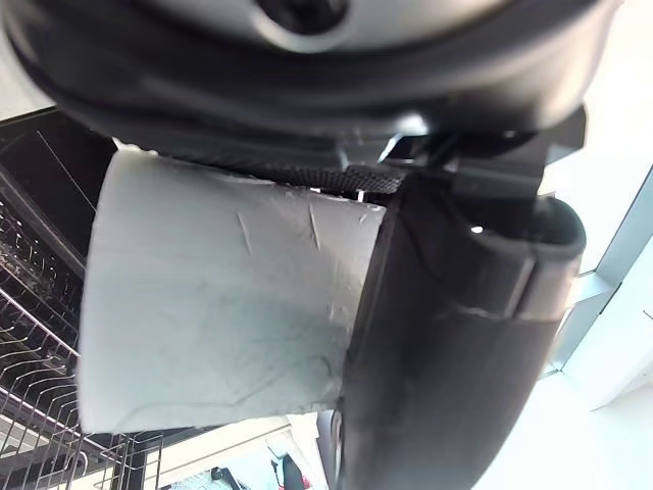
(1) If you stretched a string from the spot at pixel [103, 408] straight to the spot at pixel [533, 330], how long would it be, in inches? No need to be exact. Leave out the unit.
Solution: 4
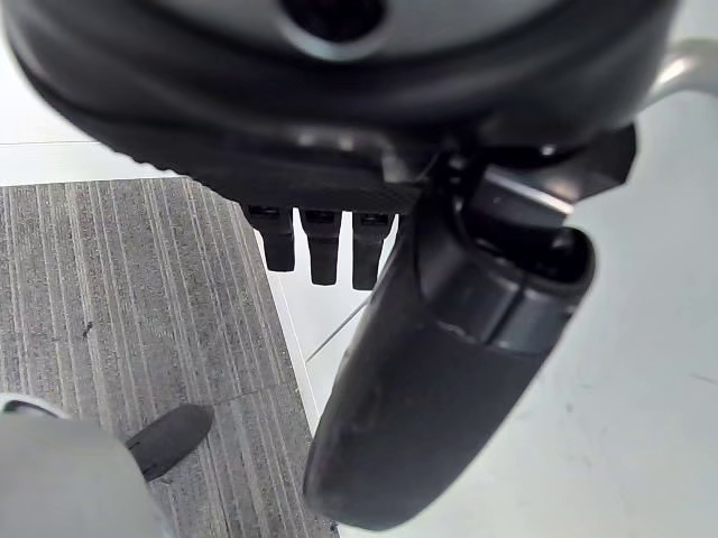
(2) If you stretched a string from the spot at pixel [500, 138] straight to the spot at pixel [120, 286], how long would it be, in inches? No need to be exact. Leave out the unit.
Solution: 28
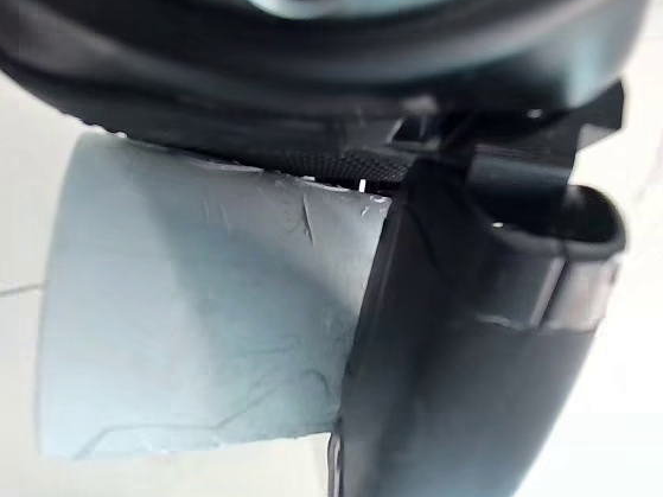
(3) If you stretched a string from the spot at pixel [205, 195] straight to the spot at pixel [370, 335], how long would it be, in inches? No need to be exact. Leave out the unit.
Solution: 2
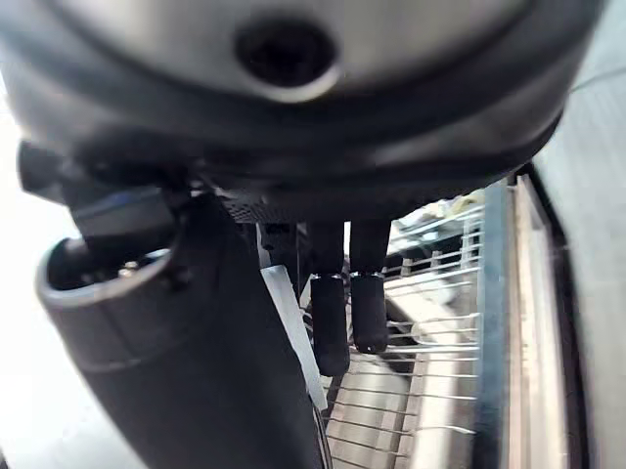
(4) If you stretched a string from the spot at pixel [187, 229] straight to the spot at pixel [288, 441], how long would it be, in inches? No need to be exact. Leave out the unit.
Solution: 2
